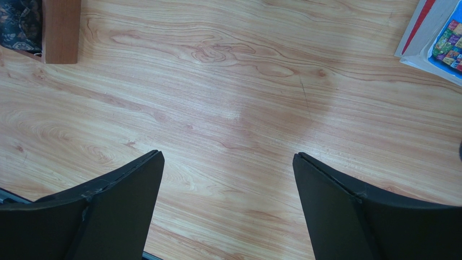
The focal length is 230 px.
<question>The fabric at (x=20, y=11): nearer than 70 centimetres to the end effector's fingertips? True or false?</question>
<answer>True.</answer>
